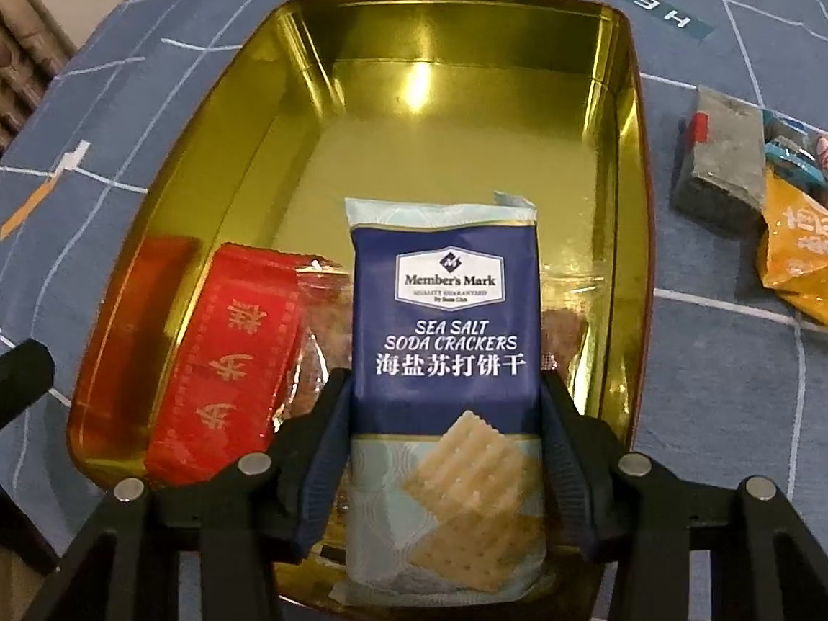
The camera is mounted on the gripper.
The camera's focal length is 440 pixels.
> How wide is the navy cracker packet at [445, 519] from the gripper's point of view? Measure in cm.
4.7 cm.
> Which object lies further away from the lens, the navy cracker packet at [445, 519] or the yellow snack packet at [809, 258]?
The yellow snack packet.
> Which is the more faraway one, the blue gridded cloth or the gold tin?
The gold tin.
